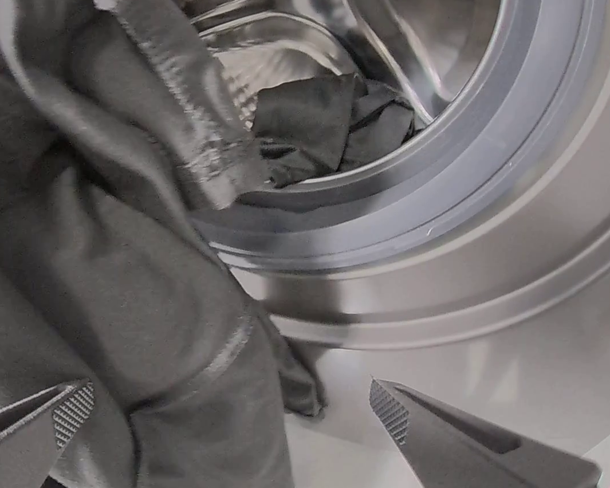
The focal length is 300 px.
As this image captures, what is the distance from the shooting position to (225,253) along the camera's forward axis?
0.662 ft

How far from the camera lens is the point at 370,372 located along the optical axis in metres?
0.228

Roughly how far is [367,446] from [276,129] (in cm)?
39.0

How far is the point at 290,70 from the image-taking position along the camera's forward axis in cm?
38.5

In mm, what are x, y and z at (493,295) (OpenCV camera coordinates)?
(100, 27, 150)

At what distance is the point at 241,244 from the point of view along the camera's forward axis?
194 millimetres

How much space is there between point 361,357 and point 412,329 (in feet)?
0.170

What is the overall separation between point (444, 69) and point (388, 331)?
13.00 inches

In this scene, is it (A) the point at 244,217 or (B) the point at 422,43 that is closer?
(A) the point at 244,217

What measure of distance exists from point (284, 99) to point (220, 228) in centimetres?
11.8

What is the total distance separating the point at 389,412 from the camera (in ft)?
0.322

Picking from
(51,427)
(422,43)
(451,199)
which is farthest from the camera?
(422,43)

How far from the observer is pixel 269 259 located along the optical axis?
18.7 cm

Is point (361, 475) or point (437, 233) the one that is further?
point (361, 475)

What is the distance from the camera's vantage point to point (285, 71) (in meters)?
0.388

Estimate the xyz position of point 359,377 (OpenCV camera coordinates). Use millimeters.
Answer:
(48, 108, 239)

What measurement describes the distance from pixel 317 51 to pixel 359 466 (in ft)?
1.733

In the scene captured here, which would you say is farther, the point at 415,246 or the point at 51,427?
the point at 415,246

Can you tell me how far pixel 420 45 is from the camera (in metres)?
0.321

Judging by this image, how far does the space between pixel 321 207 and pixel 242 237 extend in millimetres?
60

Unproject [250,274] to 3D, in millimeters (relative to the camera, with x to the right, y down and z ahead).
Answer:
(-38, 22, 205)

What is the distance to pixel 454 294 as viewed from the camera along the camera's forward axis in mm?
158

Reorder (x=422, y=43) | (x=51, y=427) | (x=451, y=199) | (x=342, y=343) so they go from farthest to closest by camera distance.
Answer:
1. (x=422, y=43)
2. (x=342, y=343)
3. (x=451, y=199)
4. (x=51, y=427)
